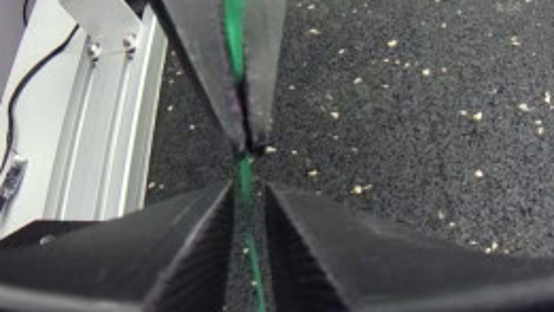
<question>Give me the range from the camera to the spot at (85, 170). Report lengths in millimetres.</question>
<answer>roughly 355 millimetres</answer>
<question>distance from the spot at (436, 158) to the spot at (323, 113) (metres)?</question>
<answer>roughly 0.085 metres</answer>
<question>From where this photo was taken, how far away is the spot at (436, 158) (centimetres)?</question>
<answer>roughly 29.4 centimetres</answer>
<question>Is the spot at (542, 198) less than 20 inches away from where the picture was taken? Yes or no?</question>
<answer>yes</answer>
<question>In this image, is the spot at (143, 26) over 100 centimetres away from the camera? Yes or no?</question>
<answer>no</answer>
